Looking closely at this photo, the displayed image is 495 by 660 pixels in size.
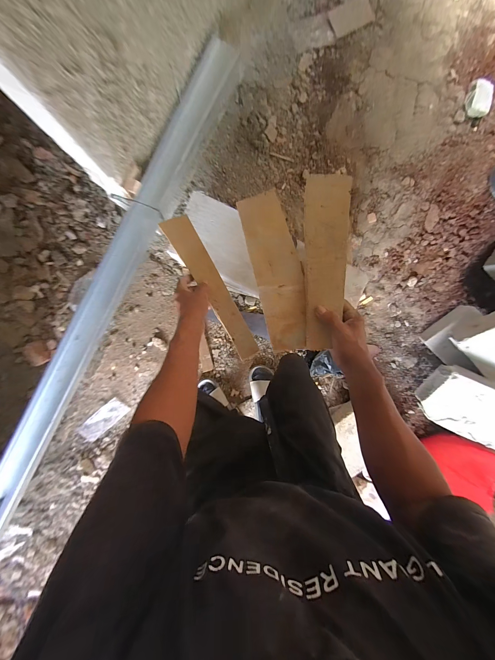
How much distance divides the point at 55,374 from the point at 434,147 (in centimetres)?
140.2

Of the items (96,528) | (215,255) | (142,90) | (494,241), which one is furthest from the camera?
(494,241)

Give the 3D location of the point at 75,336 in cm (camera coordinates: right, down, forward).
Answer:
(-43.0, 1.5, 62.4)

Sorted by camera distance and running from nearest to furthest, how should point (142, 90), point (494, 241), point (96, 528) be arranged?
point (96, 528) < point (142, 90) < point (494, 241)

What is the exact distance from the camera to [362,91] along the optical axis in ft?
3.073

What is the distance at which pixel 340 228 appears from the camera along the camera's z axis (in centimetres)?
39.9

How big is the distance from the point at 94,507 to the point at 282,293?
36.4cm

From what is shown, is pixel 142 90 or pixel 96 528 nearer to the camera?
pixel 96 528

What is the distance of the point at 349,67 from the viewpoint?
3.069ft

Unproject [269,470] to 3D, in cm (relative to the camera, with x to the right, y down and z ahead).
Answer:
(4.4, 27.8, 49.1)

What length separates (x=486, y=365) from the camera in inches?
31.74

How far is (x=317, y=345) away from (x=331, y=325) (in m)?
0.043

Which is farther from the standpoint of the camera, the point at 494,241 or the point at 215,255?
the point at 494,241

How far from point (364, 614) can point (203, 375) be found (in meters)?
0.845

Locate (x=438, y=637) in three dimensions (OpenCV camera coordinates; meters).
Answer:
(0.124, 0.200, 0.162)

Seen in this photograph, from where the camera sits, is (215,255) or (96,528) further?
(215,255)

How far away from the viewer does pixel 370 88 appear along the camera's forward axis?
937 mm

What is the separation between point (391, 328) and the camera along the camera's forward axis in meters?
0.994

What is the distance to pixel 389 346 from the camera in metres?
0.997

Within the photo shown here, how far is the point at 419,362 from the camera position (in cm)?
100.2

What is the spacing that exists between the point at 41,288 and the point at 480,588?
1.260 meters

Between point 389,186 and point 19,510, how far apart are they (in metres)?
1.855

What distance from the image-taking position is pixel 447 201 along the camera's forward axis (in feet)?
2.907
